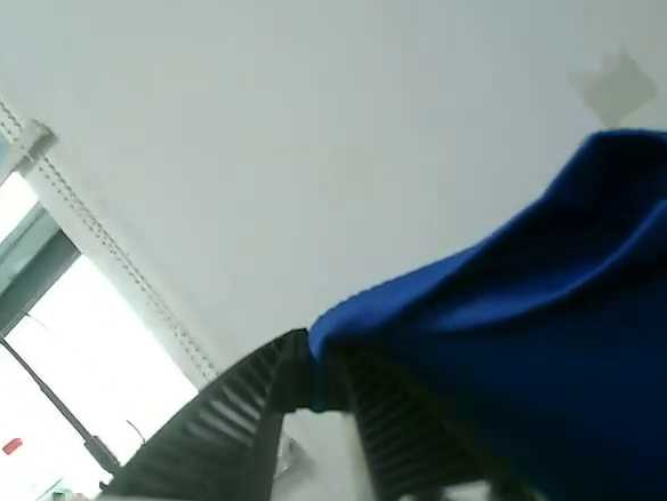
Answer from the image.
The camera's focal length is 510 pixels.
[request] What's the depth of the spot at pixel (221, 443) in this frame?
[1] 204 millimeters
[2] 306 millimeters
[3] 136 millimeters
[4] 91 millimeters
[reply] 4
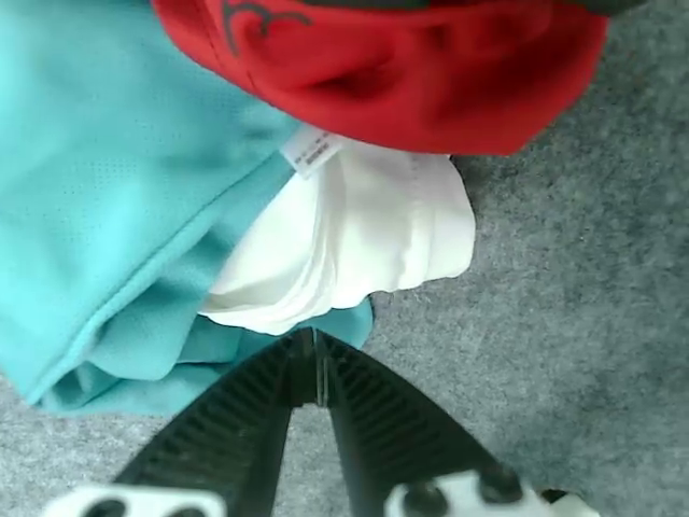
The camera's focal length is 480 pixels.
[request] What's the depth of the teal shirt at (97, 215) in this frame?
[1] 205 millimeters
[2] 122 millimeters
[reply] 2
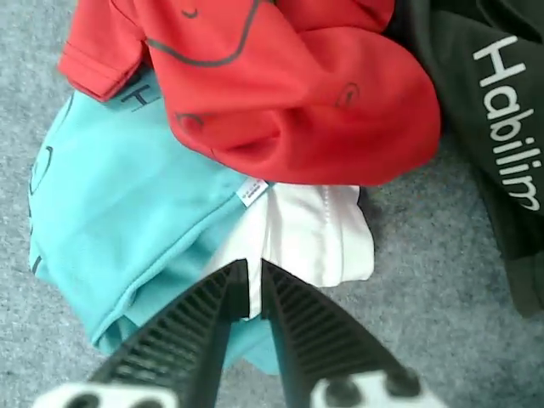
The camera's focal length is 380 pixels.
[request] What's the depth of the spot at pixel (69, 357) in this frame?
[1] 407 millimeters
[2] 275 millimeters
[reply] 2
